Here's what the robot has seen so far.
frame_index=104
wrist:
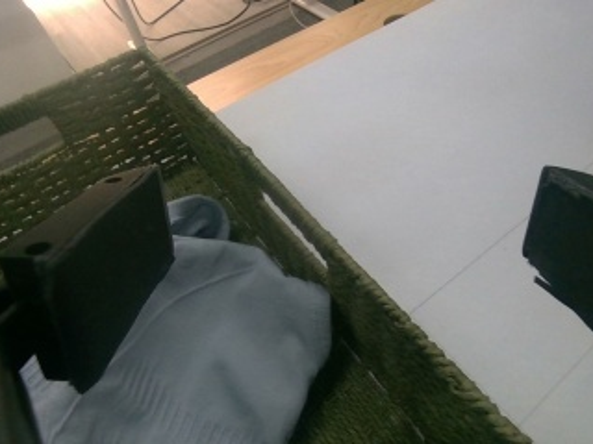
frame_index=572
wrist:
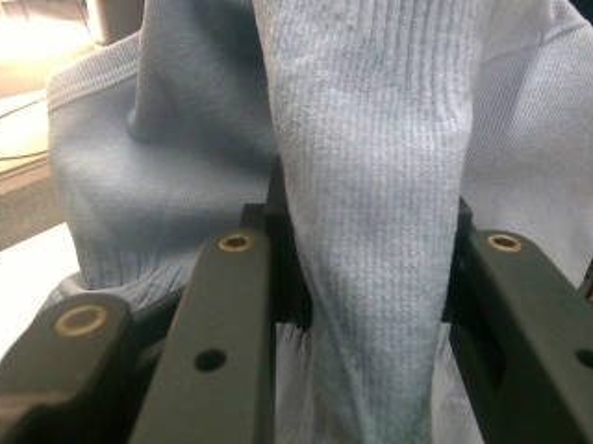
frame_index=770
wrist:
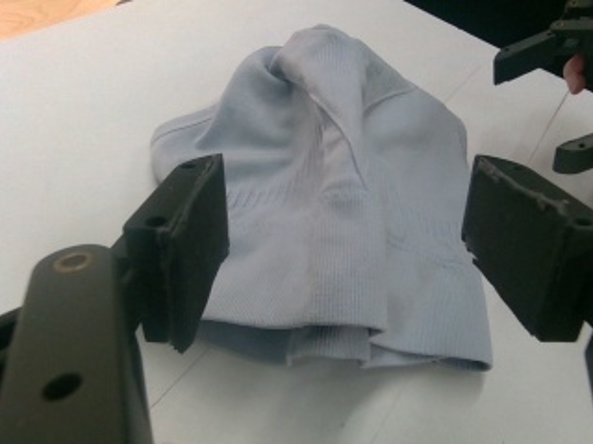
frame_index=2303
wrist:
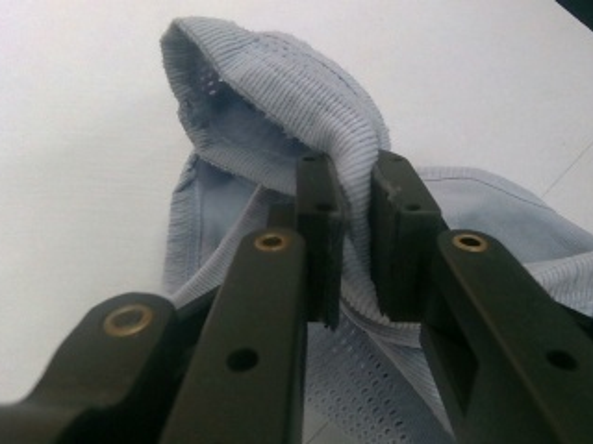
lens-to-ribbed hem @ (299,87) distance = 11.3 centimeters
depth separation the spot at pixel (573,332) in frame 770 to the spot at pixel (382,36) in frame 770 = 35.1 centimeters
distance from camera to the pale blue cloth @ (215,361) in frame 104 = 24.3 centimeters
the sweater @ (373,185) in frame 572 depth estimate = 7.1 centimeters
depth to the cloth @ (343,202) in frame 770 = 17.0 centimeters
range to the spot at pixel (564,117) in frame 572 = 13.2 centimeters
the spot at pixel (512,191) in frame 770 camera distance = 9.0 centimeters
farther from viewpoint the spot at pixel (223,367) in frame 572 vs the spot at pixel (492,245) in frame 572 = The spot at pixel (492,245) in frame 572
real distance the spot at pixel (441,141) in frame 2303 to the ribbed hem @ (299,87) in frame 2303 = 17.1 centimeters
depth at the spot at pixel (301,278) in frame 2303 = 7.1 centimeters
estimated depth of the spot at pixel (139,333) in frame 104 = 22.7 centimeters
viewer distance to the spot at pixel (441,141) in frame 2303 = 25.5 centimeters
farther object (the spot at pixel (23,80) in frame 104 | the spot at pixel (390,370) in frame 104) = The spot at pixel (23,80) in frame 104
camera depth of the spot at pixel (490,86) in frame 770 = 40.4 centimeters
